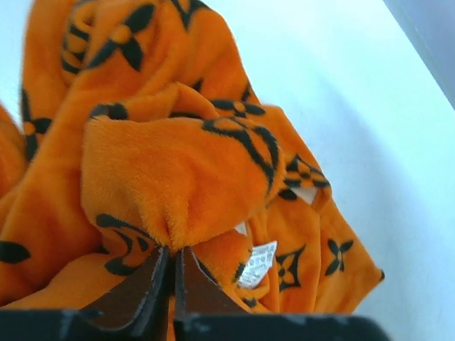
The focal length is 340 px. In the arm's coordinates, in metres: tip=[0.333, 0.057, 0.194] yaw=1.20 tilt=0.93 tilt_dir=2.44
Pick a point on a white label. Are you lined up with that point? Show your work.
White label: at (260, 263)
Going straight down, the gripper lands at: (106, 223)
Error right in the picture ≈ 0.139 m
Error up in the picture ≈ -0.038 m
Picture right, in the arm's axes = (cos(yaw), sin(yaw)) = (cos(1.20), sin(1.20)) = (0.362, 0.932)
Picture up, in the arm's axes = (-sin(yaw), cos(yaw)) = (-0.932, 0.362)
Move = error right · picture right + error up · picture up = 0.139 · (0.362, 0.932) + (-0.038) · (-0.932, 0.362) = (0.086, 0.116) m
Target = tip + move = (0.333, 0.057) + (0.086, 0.116) = (0.419, 0.173) m
Distance to move = √(0.086² + 0.116²) = 0.144 m
Lined up (within 0.02 m)? 0.144 ≥ 0.02, so no
